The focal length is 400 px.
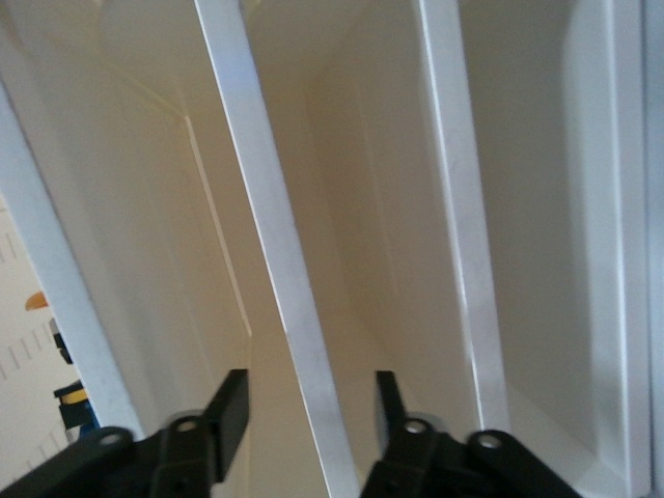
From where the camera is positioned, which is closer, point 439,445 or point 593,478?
point 439,445

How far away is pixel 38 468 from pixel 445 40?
0.538 feet

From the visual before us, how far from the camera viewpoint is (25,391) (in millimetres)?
184

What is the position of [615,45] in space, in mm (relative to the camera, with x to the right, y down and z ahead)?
(100, -74, 142)

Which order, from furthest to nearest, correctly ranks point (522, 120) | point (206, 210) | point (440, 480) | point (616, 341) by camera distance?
1. point (206, 210)
2. point (522, 120)
3. point (616, 341)
4. point (440, 480)

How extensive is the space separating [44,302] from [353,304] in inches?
13.15

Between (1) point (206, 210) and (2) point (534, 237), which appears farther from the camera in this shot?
(1) point (206, 210)

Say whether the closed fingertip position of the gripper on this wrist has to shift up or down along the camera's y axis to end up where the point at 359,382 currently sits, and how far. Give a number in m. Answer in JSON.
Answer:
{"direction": "down", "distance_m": 0.041}

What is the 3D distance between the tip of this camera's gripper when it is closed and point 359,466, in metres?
0.04

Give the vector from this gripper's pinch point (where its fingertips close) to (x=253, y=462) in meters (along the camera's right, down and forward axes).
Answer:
(-0.043, 0.075, 0.099)

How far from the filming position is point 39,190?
0.11 meters

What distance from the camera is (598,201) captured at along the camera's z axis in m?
0.17

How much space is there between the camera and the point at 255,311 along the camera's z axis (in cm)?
45.8

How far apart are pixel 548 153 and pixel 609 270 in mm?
59

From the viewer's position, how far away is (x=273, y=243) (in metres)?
0.13

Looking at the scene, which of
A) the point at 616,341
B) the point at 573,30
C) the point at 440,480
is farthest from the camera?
the point at 616,341

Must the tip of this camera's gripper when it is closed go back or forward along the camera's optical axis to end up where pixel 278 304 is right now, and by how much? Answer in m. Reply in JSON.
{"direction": "back", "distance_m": 0.033}

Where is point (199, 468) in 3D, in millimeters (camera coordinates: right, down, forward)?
(-31, 48, 90)

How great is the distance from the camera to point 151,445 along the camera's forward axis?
11.4 centimetres

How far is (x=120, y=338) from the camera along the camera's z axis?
13.3 cm

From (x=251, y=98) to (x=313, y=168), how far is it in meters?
0.32

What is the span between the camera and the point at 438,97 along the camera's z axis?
0.438 ft

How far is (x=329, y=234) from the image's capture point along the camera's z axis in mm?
451

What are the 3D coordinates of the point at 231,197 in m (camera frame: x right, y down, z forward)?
(-0.109, -0.059, 0.424)

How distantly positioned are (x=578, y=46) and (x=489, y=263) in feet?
0.30

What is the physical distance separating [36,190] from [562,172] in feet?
0.66
